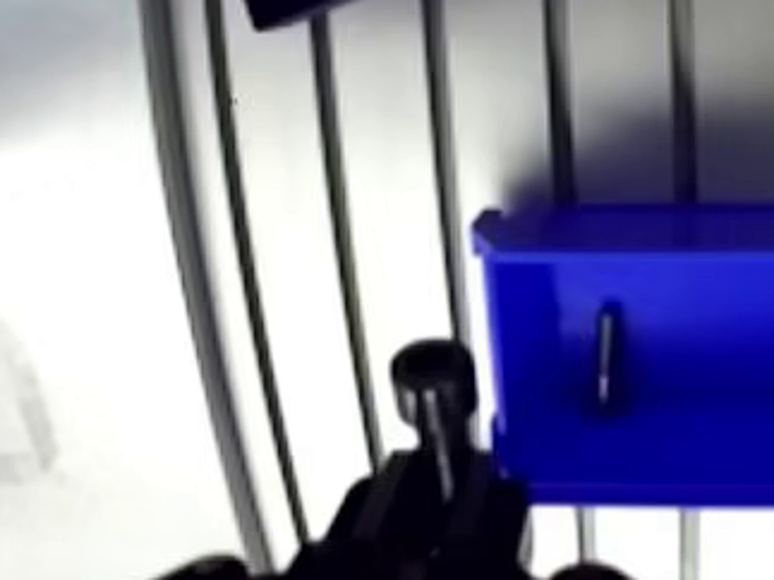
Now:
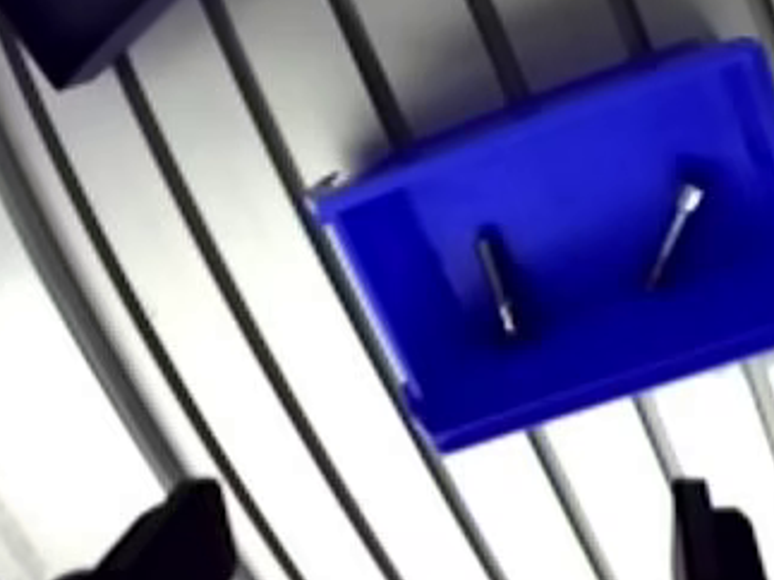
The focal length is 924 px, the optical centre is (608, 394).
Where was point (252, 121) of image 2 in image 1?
[430, 123]
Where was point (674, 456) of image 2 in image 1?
[695, 547]
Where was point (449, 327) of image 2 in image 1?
[547, 378]
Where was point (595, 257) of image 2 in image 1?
[698, 361]
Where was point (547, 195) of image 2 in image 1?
[678, 293]
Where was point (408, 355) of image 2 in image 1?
[506, 394]
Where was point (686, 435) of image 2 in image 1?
[714, 534]
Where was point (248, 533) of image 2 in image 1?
[274, 488]
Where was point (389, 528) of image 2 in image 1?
hidden
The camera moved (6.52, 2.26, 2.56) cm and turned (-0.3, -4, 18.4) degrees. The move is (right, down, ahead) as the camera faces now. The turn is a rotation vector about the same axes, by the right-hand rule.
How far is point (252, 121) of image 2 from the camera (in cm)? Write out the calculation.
Same point in image 1: (430, 123)
Lens distortion: too large to triangulate
Depth ≈ 34.4 cm
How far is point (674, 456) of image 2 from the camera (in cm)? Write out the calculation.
Same point in image 1: (695, 547)
Lens distortion: small
Without the rotation = (695, 547) rotated by (0.3, 4, -18.4) degrees = (803, 498)
Shift in x = 803 - 674 = 129 px
Pixels from centre = 803 - 608 = 195 px
Depth = (focal length · move right - pixels from centre · move ahead) / shift = (924 · 6.52 - 195 · 2.56) / 129 = (6024.48 - 499.2) / 129 = 5525.28 / 129 = 42.8 cm
